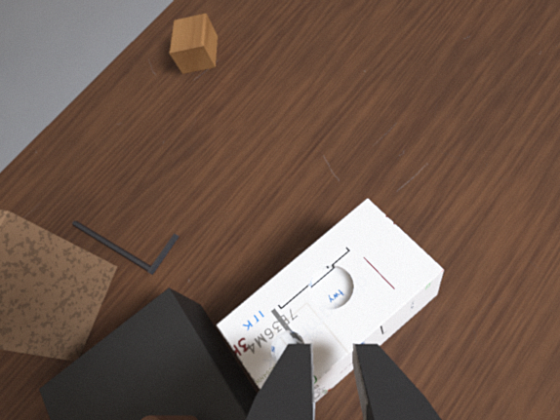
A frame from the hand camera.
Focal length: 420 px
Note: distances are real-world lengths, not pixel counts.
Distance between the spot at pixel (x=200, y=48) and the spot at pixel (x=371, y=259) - 0.192m
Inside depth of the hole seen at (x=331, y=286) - 0.004m
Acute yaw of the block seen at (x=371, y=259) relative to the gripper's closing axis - 39°
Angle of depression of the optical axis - 59°
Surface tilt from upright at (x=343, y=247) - 90°
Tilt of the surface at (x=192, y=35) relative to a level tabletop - 0°
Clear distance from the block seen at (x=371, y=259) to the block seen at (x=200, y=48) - 0.166m
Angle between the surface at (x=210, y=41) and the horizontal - 90°
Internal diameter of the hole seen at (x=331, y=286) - 0.019m
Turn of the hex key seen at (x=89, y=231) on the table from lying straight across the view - 32°
